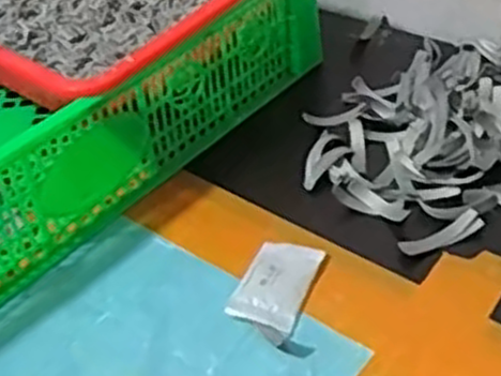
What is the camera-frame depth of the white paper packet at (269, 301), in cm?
48.1
